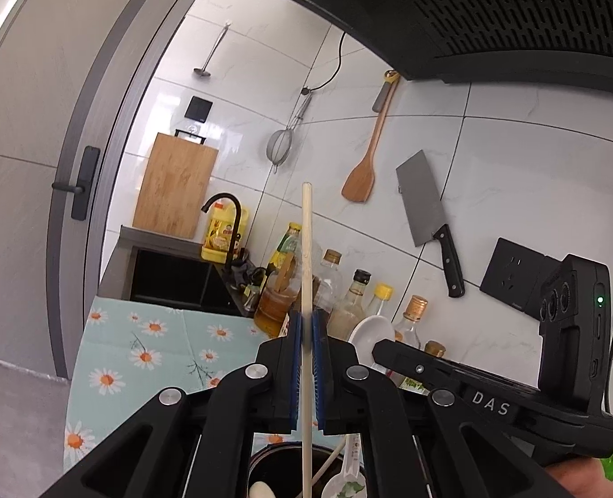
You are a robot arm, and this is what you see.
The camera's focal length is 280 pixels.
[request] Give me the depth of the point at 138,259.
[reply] 32.3 in.
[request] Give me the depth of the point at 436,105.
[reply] 19.5 in.
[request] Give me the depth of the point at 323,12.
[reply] 15.4 in.
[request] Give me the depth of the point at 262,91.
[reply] 38.6 in.
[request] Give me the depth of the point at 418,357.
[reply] 6.1 in.
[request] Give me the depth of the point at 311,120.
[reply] 36.6 in.
